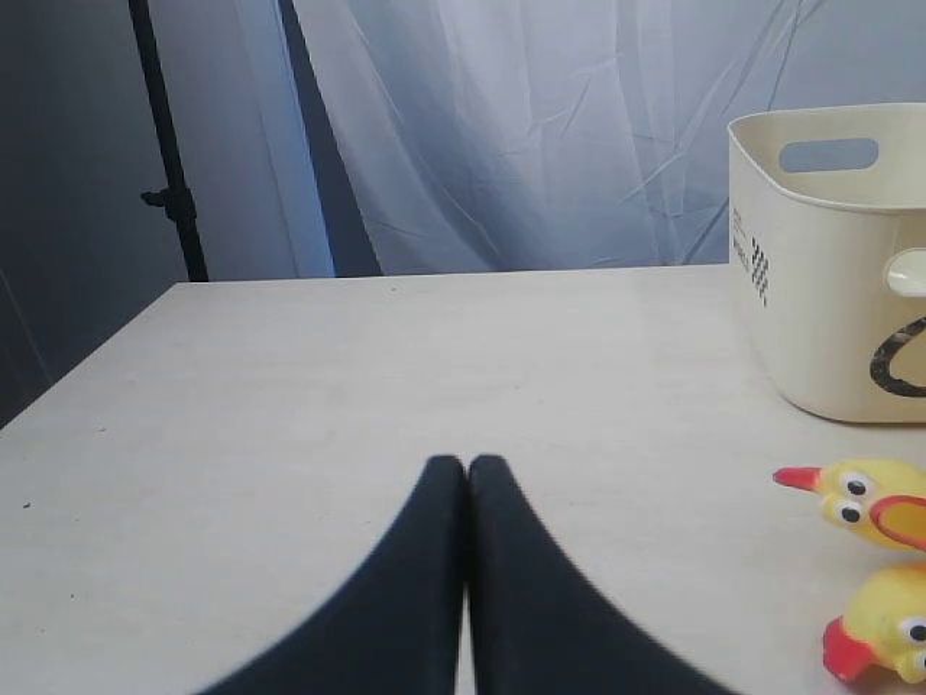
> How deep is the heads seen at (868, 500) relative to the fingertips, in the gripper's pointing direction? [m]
0.141
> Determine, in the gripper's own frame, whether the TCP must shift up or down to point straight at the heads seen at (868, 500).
down
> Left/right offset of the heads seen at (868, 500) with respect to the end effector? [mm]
right 160
